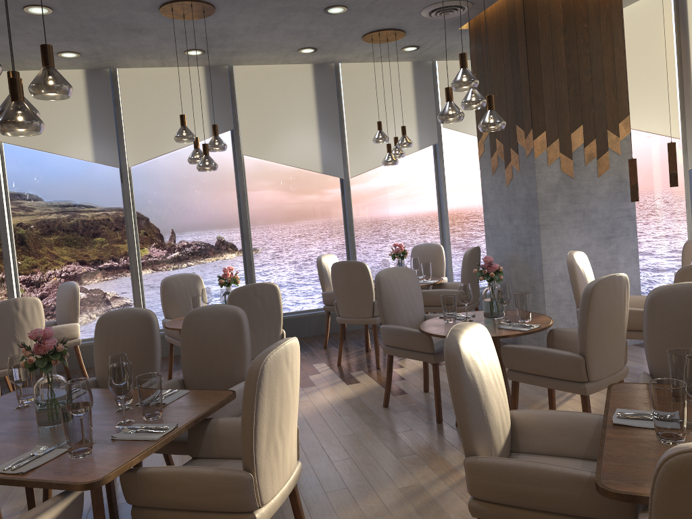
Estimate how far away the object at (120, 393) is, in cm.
244.3
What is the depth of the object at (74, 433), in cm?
213.4
